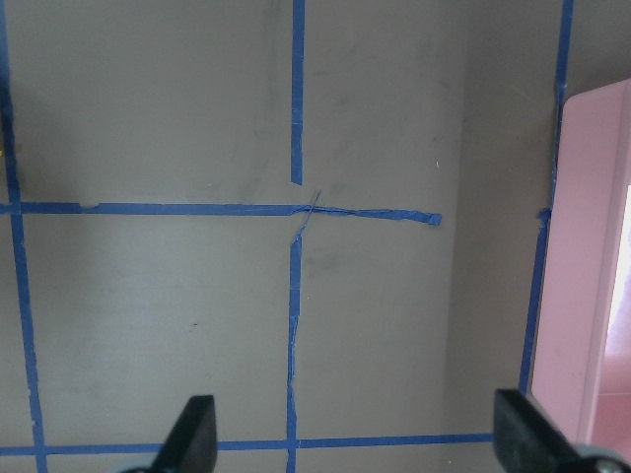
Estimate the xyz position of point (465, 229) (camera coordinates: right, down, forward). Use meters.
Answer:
(0.140, -0.009, 0.430)

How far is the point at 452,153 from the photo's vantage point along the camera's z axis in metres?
0.416

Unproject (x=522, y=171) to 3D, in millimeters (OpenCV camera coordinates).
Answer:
(191, -62, 424)

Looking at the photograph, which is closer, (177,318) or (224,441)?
(177,318)

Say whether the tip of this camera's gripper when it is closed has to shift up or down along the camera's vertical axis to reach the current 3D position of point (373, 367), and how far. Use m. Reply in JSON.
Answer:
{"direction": "down", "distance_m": 0.069}

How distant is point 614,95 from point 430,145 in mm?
143

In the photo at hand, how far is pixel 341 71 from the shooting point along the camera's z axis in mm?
395

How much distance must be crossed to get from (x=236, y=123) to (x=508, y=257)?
283 millimetres

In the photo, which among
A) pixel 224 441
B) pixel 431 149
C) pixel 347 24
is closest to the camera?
pixel 347 24

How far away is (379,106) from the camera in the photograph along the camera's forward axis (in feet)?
1.322

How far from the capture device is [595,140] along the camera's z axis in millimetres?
365

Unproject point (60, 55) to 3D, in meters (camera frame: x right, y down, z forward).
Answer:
(-0.210, -0.150, 0.375)

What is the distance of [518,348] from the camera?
459 mm

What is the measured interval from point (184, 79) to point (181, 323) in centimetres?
21.8

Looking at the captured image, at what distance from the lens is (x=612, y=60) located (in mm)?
411

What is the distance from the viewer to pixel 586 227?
0.375 m

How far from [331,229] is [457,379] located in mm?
202

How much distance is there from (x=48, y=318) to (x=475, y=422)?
0.427m

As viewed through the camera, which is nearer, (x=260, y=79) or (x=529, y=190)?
(x=260, y=79)

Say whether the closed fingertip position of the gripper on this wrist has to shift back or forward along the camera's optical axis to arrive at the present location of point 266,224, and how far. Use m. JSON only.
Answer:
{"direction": "forward", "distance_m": 0.254}

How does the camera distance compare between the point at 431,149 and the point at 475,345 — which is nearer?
the point at 431,149

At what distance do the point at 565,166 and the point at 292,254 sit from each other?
25.7 cm

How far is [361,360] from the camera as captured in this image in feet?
1.467

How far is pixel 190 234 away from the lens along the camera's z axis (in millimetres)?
411

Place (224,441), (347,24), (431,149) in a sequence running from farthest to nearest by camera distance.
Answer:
(224,441) > (431,149) > (347,24)

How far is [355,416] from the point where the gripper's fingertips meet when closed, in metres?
0.322

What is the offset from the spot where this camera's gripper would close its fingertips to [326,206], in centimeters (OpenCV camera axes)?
(-0.3, -8.7, 25.6)
